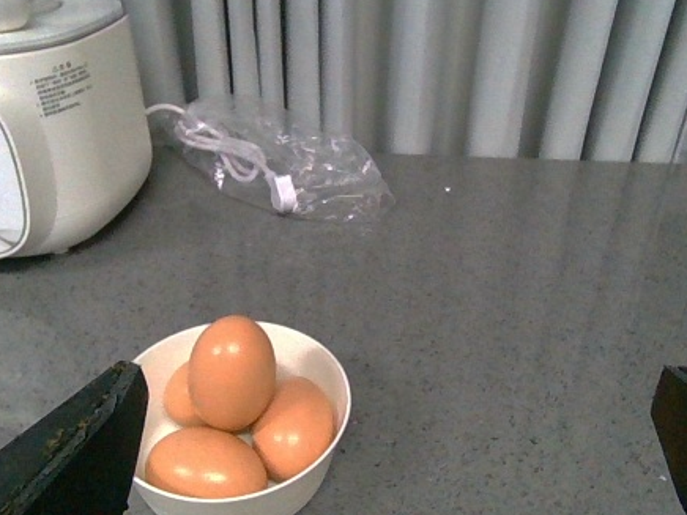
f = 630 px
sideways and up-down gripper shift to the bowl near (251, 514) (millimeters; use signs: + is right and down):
(-46, 168)
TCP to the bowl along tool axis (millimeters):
100
